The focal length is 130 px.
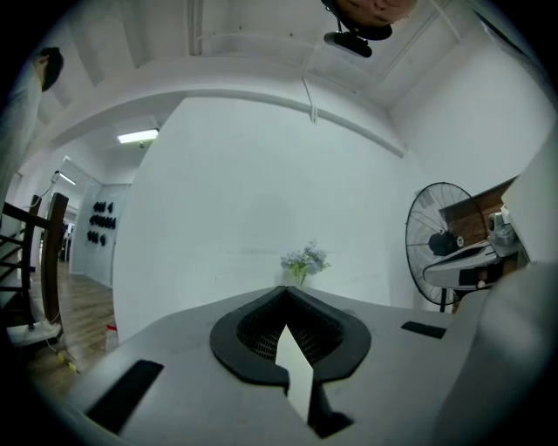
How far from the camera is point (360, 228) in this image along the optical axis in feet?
2.29

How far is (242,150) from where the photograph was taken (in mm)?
642

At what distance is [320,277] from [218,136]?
917 millimetres

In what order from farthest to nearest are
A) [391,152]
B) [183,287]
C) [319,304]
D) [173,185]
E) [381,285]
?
[391,152]
[381,285]
[173,185]
[183,287]
[319,304]

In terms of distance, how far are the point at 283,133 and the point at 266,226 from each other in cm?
61.7

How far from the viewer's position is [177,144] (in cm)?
55.7

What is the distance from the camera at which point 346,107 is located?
1.01m

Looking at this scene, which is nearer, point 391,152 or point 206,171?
point 206,171

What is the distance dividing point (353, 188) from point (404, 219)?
60.4cm

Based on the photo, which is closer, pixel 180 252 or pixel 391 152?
pixel 180 252

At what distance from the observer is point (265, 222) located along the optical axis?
569 mm

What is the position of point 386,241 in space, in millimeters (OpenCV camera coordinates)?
(688, 134, 733)

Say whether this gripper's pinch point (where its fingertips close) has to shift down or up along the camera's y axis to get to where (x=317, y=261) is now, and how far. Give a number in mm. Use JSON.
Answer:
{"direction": "down", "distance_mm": 85}

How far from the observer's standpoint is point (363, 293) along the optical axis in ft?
1.94

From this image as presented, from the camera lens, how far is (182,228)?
0.47 meters

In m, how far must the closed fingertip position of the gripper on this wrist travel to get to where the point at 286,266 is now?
0.33

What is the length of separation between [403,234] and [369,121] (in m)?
1.21

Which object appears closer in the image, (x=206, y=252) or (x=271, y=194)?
(x=206, y=252)

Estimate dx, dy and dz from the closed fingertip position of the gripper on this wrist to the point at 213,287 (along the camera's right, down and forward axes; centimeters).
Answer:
(-27.4, 20.0, 33.3)

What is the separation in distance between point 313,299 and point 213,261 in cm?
49.6

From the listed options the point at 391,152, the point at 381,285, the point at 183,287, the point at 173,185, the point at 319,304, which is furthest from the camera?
the point at 391,152

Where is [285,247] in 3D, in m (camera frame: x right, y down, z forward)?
(0.014, 0.114, 0.561)

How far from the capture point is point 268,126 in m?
0.74

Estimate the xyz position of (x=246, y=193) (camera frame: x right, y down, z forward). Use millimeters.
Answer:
(-164, -126, 582)

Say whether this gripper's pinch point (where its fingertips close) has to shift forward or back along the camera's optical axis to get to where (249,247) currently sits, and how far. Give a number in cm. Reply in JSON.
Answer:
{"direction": "forward", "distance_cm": 41.3}

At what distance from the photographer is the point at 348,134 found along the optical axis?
0.95 meters

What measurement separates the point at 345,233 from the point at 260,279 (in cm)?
48.4
